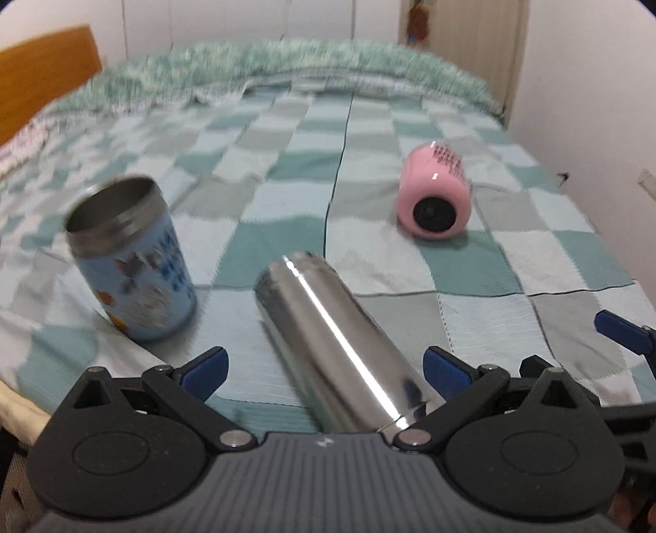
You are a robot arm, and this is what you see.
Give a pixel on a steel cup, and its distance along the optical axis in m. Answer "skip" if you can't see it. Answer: 336,345, 0.166 m
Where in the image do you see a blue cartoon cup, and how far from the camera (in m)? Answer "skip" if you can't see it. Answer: 131,263, 0.165 m
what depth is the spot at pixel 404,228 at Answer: 0.329 m.
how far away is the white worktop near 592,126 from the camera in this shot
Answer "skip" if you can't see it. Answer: skip
